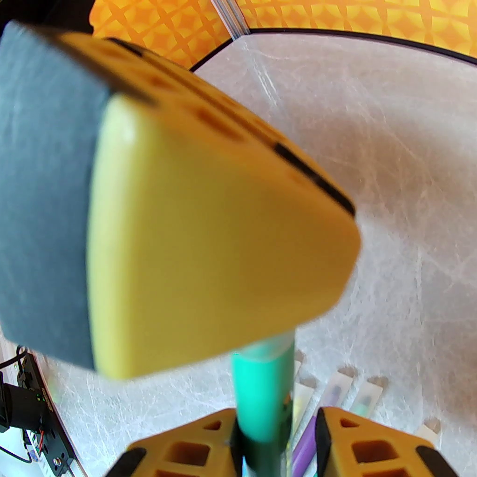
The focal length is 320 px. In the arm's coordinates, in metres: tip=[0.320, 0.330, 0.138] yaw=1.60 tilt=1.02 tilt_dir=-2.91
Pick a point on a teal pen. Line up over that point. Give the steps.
Teal pen: pixel (263, 366)
Where the gripper would land: (279, 411)
Error right in the picture ≈ 0.005 m, ignoring height (the point only appears left of the landing spot because of the viewpoint)
Error up in the picture ≈ 0.011 m
Picture right, in the arm's axes = (cos(yaw), sin(yaw)) = (cos(1.60), sin(1.60)) = (-0.029, 1.000)
Picture up, in the arm's axes = (-sin(yaw), cos(yaw)) = (-1.000, -0.029)
Move = error right * picture right + error up * picture up = 0.005 * (-0.029, 1.000) + 0.011 * (-1.000, -0.029) = (-0.011, 0.005) m
Goal = tip + move = (0.320, 0.330) + (-0.011, 0.005) = (0.309, 0.335) m
Length of the move = sqrt((-0.011)^2 + 0.005^2) = 0.012 m
Lined up before the move (within 0.02 m)? 0.012 < 0.02, so yes
